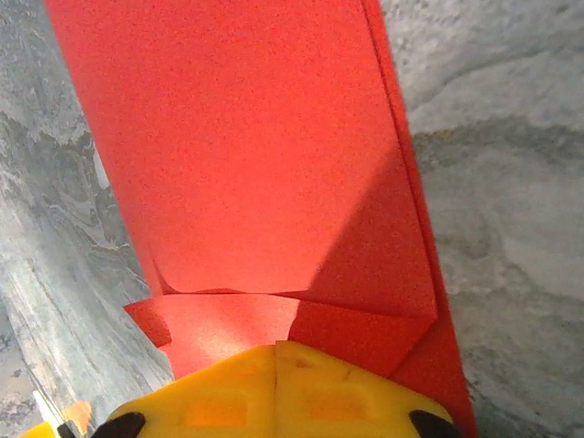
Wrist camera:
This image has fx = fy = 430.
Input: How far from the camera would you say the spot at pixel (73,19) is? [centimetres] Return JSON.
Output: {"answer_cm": 12}
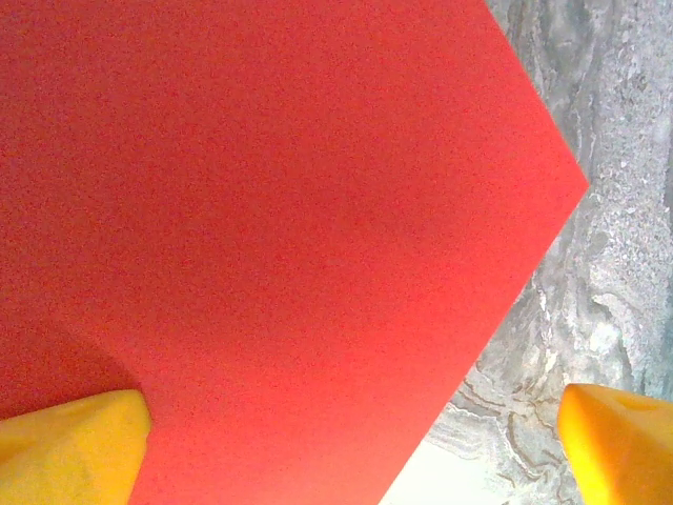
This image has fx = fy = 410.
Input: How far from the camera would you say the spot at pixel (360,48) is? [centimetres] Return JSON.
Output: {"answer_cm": 10}
